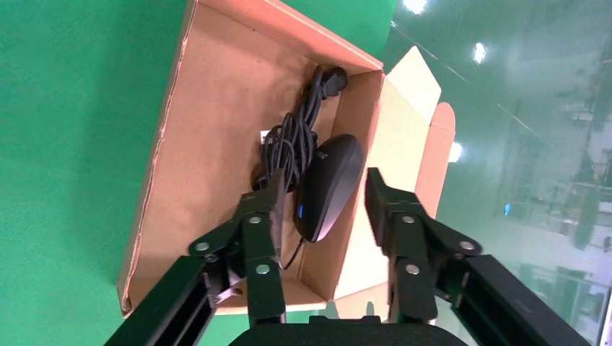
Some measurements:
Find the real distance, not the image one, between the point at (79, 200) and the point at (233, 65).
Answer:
Looks like 153 millimeters.
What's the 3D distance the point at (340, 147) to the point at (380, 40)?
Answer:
Close to 163 millimeters.
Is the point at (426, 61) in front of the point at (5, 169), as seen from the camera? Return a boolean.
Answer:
False
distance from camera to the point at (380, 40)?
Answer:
The camera is 365 millimeters from the point at (380, 40).
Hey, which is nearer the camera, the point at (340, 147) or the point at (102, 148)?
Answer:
That's the point at (102, 148).
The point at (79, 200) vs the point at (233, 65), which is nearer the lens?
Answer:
Closer: the point at (79, 200)
